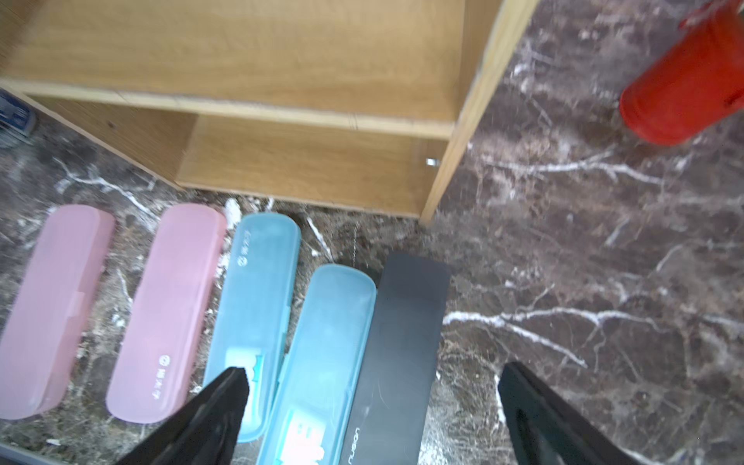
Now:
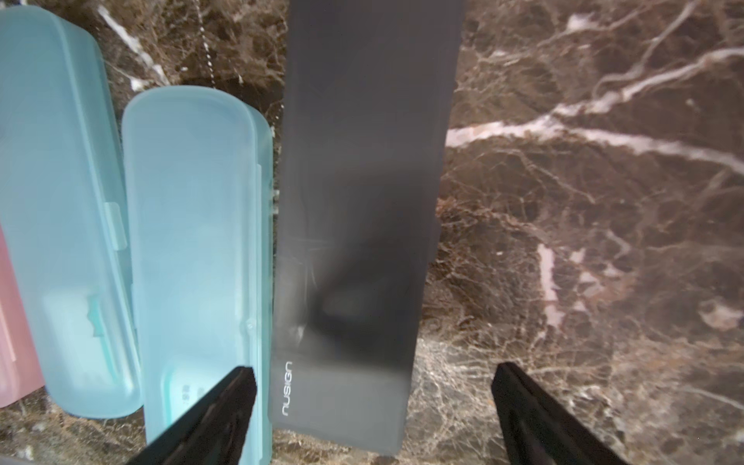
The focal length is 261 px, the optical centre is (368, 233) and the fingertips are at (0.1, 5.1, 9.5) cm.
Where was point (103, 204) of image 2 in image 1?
[285, 306]
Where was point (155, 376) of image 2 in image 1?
[281, 415]
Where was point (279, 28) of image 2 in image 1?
[389, 250]
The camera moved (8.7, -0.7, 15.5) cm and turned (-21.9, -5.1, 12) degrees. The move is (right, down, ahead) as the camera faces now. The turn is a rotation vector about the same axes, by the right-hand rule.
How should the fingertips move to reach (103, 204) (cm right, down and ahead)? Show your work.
Match in image 1: (285, 306)
Lens distortion: small
With the camera's turn undone = (285, 306) rotated by (21.9, 5.1, -12) degrees = (319, 217)
Parallax in x = 319 - 103 = 216 px
Pixels from centre = 319 - 368 = -49 px
Depth = (focal length × move right - pixels from centre × move ahead) / parallax = (261 × 8.7 - (-49) × 15.5) / 216 = (2270.7 - (-759.5)) / 216 = 3030.2 / 216 = 14.0 cm
Right of the camera = (x - centre x) × depth / focal length = (103 - 368) × 14.0 / 261 = -14.2 cm
Down from the camera = (y - centre y) × depth / focal length = (204 - 233) × 14.0 / 261 = -1.6 cm
Offset = (right, down, depth) - fingertips = (-14.2, -1.6, 14.0) - (0.1, 5.1, 9.5) = (-14.3, -6.7, 4.5) cm
If I closed now, would that point be between the fingertips? no
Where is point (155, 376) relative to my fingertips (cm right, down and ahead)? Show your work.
Match in image 1: (281, 415)
Lens distortion: small
With the camera's turn undone = (281, 415) rotated by (21.9, 5.1, -12) degrees = (341, 301)
Parallax in x = 341 - 155 = 186 px
Pixels from centre = 341 - 368 = -27 px
Depth = (focal length × move right - pixels from centre × move ahead) / parallax = (261 × 8.7 - (-27) × 15.5) / 186 = (2270.7 - (-418.5)) / 186 = 2689.2 / 186 = 14.5 cm
Right of the camera ≈ -11.9 cm
Down from the camera ≈ 7.5 cm
Offset = (right, down, depth) - fingertips = (-11.9, 7.5, 14.5) - (0.1, 5.1, 9.5) = (-12.0, 2.4, 5.0) cm
If I closed now, would that point be between the fingertips? no
